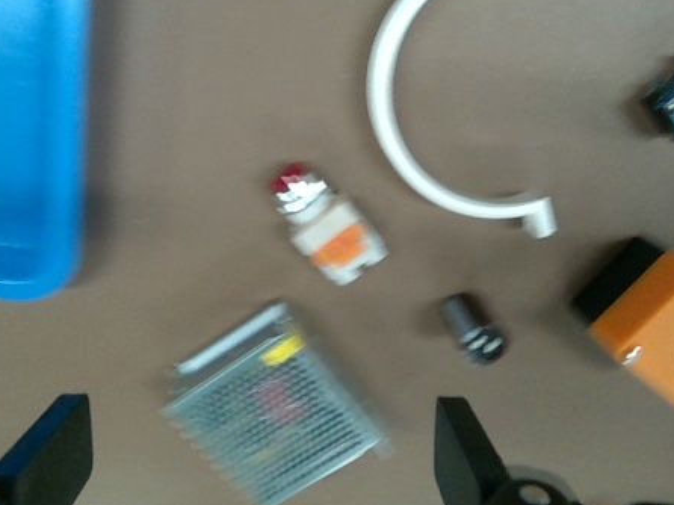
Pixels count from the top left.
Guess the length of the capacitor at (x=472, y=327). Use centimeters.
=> That's around 5 cm.
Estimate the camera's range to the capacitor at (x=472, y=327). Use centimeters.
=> Looks like 37 cm.
